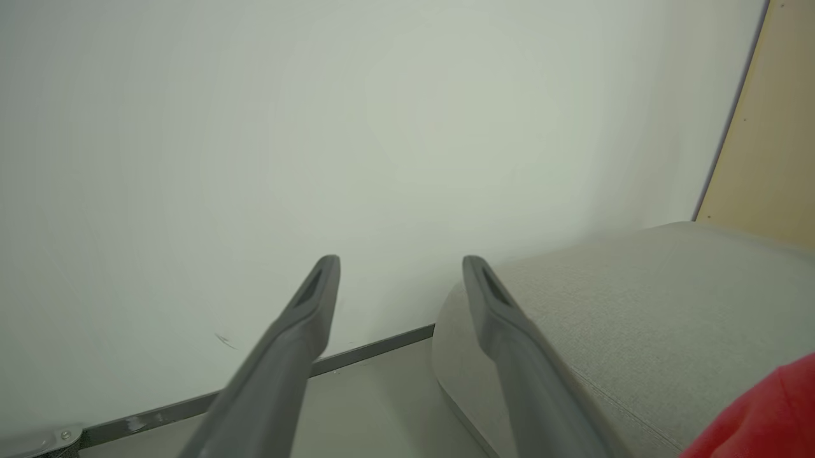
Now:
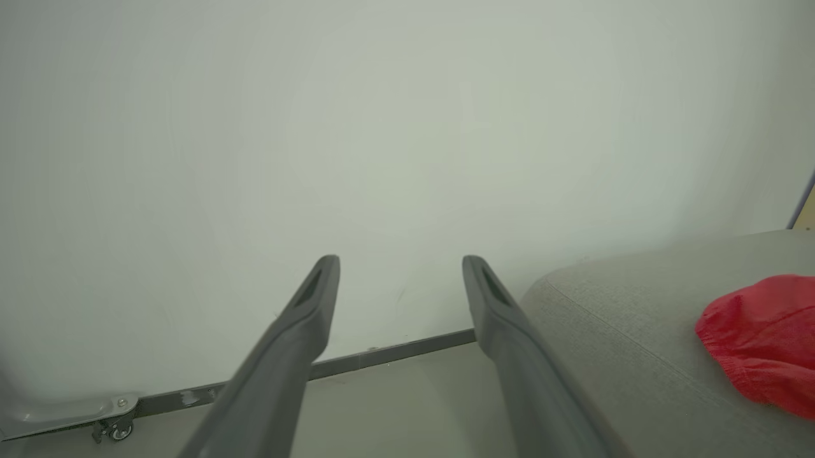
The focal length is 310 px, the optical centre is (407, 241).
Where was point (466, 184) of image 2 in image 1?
[393, 201]
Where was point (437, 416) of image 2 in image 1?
[380, 415]
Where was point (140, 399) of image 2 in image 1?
[84, 430]
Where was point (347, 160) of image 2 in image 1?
[278, 186]
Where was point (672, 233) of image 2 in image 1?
[585, 231]
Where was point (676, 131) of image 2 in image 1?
[579, 144]
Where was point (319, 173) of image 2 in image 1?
[251, 199]
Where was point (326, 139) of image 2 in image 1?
[255, 168]
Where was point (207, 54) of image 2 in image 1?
[131, 95]
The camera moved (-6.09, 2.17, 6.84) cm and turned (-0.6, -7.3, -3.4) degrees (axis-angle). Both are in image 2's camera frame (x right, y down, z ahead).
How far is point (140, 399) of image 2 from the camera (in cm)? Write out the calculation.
Match in image 1: (84, 430)
Lens distortion: too large to triangulate
Depth by eye ≈ 60.8 cm
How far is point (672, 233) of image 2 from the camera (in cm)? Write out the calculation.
Match in image 1: (585, 231)
Lens distortion: too large to triangulate
Depth by eye ≈ 100.6 cm
